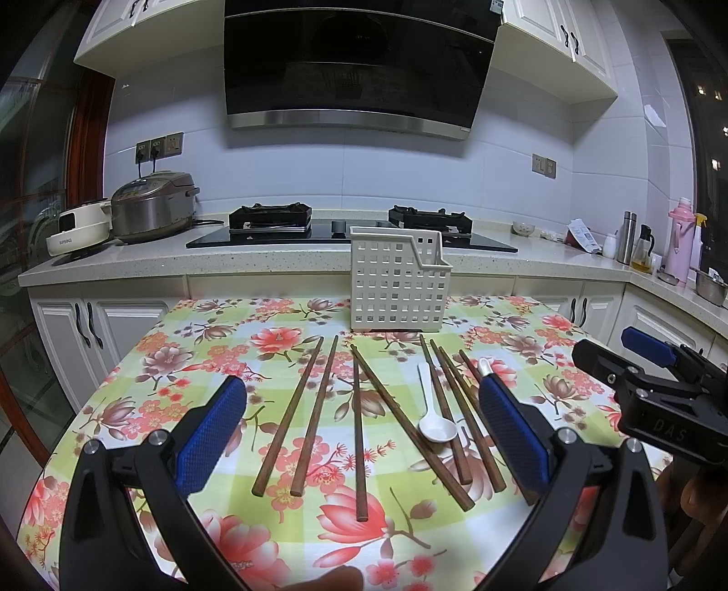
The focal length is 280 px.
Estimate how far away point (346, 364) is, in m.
0.340
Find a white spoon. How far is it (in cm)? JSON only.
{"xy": [438, 429], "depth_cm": 22.9}
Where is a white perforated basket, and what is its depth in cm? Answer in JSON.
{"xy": [398, 277], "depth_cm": 39.0}
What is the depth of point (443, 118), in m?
0.851
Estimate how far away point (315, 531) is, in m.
0.139
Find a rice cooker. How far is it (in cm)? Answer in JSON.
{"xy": [153, 212], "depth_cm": 62.2}
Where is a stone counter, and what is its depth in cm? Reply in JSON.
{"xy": [273, 262], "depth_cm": 49.0}
